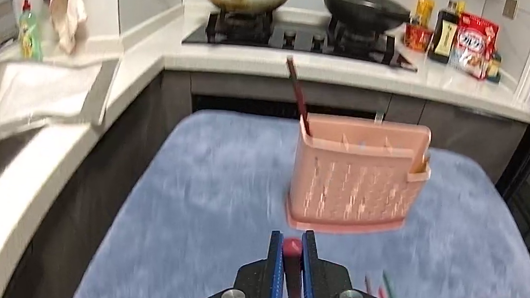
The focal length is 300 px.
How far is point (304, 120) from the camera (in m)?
0.370
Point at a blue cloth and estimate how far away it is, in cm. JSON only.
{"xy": [203, 210], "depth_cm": 41.8}
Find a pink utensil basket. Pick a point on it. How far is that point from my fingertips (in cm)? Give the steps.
Where the fingertips would meet: at (292, 239), depth: about 13.1 cm
Pink utensil basket: at (352, 180), depth: about 37.1 cm
Ahead = object depth - fingertip depth = 37.1 - 13.1 = 24.0 cm
Right of the fingertips: about 7.5 cm
Down from the fingertips: about -1.1 cm
Straight-line distance = sqrt(ahead^2 + right^2 + down^2) = sqrt(24.0^2 + 7.5^2 + (-1.1)^2) = 25.2 cm
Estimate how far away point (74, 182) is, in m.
0.429
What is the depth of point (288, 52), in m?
0.854
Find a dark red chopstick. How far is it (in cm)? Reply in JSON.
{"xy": [290, 63], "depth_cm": 34.9}
